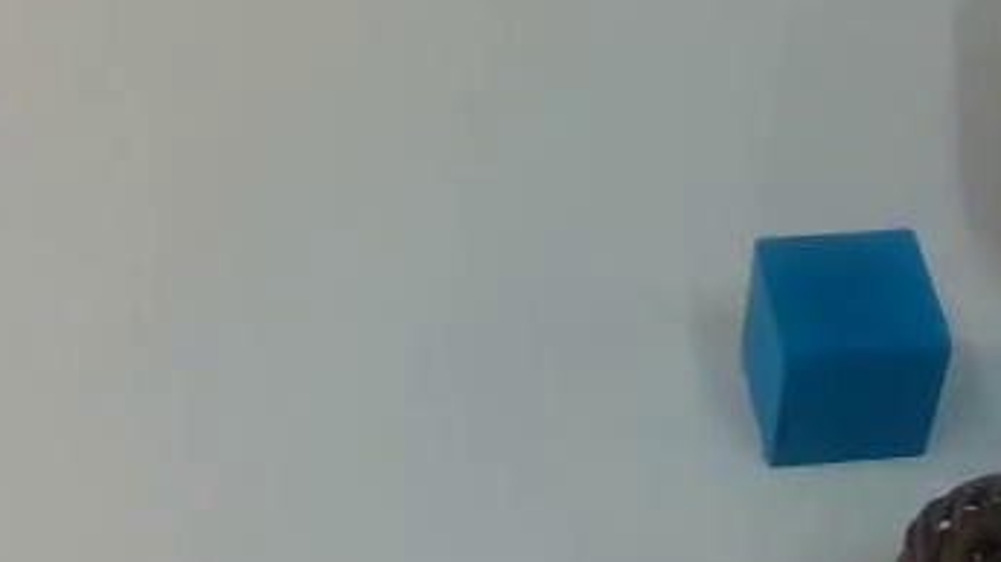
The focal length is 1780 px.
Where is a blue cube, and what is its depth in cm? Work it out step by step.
Location: (842, 342)
Edges: (839, 235), (853, 462)
Size in the image = √((853 - 839)² + (462 - 235)²) = 227 px
Actual size ≈ 6.7 cm
Distance from the camera = focal length × actual size / size in the image = 1780 × 6.7 / 227 = 52.5 cm
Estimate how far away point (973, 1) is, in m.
0.694
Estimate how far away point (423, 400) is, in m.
0.545
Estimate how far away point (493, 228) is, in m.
0.597
